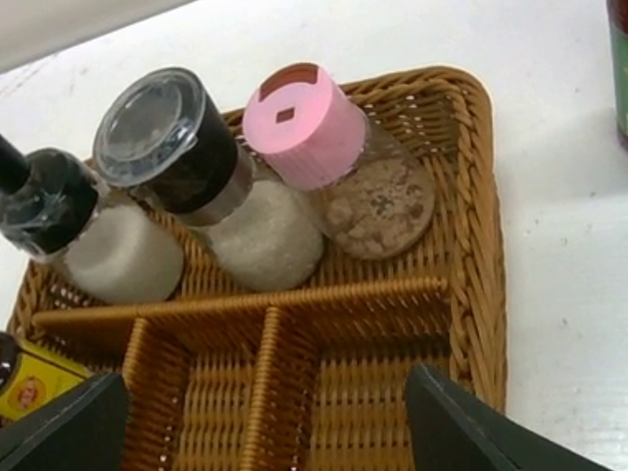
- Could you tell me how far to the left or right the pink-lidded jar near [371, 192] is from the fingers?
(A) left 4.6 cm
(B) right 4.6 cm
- B
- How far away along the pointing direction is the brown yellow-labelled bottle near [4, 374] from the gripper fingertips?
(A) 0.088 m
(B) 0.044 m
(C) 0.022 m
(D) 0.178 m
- A
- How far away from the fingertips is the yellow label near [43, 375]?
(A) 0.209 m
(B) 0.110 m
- A
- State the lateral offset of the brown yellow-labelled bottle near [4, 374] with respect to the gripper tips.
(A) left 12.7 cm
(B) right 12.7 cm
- A
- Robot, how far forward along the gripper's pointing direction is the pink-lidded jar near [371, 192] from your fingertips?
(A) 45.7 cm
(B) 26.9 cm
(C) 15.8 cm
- C
